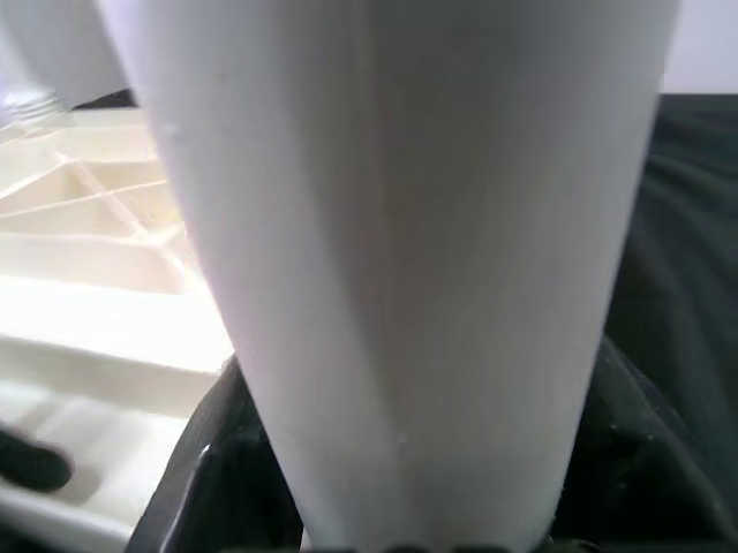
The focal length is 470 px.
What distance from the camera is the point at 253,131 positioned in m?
0.042

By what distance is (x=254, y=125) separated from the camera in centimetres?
4.1

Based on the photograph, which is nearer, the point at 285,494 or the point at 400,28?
the point at 400,28

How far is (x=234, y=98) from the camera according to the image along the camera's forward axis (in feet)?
0.134

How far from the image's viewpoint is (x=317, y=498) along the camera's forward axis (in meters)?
0.059

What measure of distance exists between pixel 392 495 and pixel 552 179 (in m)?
0.040

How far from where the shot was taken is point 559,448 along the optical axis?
0.058 metres

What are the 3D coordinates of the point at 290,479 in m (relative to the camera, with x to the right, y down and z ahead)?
(-0.010, 0.027, 0.061)

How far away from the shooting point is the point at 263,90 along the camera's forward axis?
0.130ft

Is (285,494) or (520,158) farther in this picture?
(285,494)

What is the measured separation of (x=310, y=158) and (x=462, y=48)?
0.051 ft

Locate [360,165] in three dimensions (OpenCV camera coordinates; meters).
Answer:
(-0.001, -0.009, 0.042)

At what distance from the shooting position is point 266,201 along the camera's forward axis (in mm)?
45

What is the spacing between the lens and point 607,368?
0.204 feet
